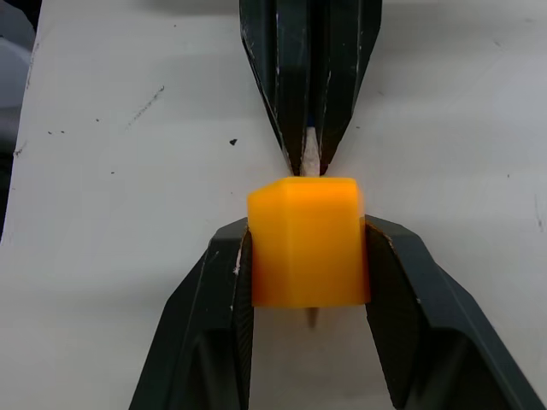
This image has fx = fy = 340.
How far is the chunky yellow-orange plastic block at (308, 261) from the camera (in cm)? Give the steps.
Actual size ≈ 2.9 cm
Edges: (304, 178), (311, 307)
Apparent size = √((311 - 304)² + (307 - 178)²) = 129 px
Depth = focal length · actual size / apparent size = 340 · 2.9 / 129 = 7.6 cm
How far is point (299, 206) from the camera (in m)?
0.077
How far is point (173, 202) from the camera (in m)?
0.104
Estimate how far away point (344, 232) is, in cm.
7.8
